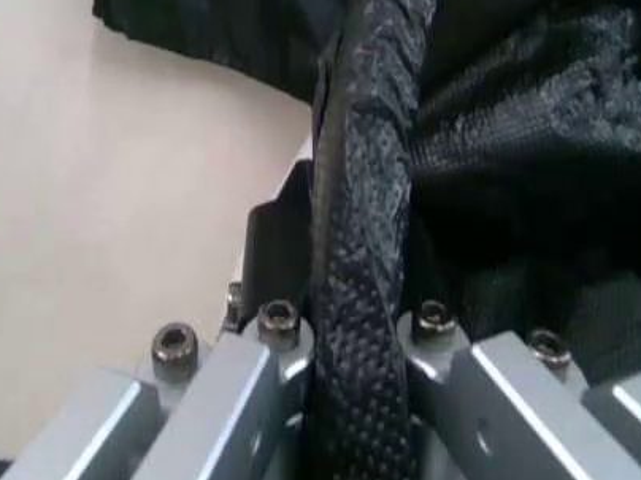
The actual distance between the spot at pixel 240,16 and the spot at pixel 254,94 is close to 5.7 cm.
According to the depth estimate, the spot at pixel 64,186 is 39.6 cm from the camera.
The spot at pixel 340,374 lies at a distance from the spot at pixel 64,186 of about 37.3 cm.
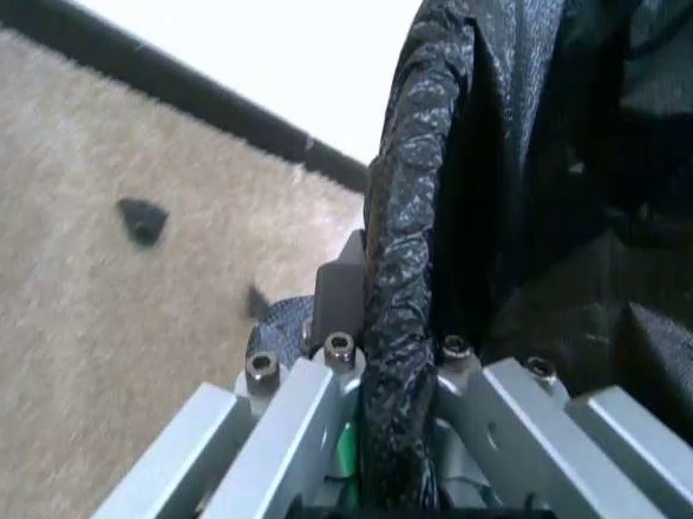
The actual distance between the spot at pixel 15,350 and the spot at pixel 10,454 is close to 5.7 cm.
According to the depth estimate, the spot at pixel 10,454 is 26.9 cm from the camera.
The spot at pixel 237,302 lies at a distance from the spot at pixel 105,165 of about 17.3 cm.
